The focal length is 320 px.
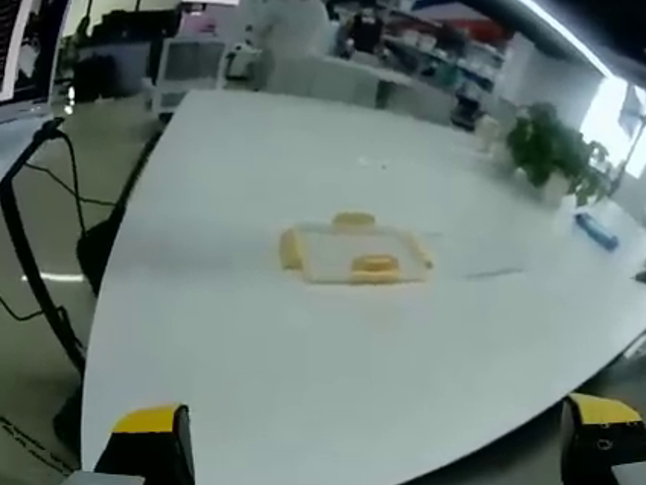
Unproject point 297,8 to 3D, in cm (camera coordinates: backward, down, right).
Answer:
(-192.8, -171.2, -26.2)

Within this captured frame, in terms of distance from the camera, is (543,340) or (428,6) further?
(428,6)

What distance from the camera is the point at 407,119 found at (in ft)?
4.13

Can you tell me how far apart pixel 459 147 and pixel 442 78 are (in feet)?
11.94

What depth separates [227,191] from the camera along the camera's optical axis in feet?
1.67

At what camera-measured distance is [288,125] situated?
83.3 centimetres

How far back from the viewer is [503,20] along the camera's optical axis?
4.02 meters

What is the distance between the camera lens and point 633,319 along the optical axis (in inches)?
17.48

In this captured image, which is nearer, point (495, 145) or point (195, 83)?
point (495, 145)

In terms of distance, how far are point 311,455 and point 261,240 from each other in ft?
0.91

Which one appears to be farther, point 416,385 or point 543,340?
point 543,340

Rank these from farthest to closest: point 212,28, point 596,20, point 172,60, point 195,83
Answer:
point 596,20
point 212,28
point 195,83
point 172,60

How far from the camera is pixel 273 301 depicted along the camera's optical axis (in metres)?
0.35

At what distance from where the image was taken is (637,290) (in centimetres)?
55.6

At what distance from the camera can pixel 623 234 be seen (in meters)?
0.93

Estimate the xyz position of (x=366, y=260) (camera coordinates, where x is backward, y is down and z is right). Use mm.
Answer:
(-385, 21, 52)

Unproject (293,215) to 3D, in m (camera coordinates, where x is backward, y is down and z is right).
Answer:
(-0.486, -0.040, -0.045)

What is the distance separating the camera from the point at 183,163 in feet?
1.83

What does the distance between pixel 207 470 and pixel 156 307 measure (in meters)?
0.17

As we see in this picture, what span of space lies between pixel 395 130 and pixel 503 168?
41.2 centimetres

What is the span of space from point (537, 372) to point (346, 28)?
486.0 centimetres

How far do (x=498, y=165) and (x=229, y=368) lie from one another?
43.04 inches

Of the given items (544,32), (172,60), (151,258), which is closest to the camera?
(151,258)
